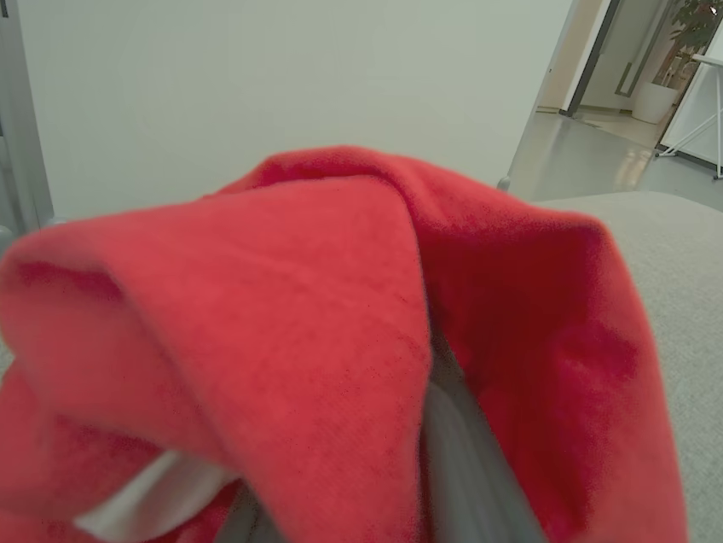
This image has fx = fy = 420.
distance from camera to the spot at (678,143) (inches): 113
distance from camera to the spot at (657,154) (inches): 114
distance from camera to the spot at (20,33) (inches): 17
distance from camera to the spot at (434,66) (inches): 29
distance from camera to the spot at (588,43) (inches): 127
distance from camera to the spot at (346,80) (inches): 26
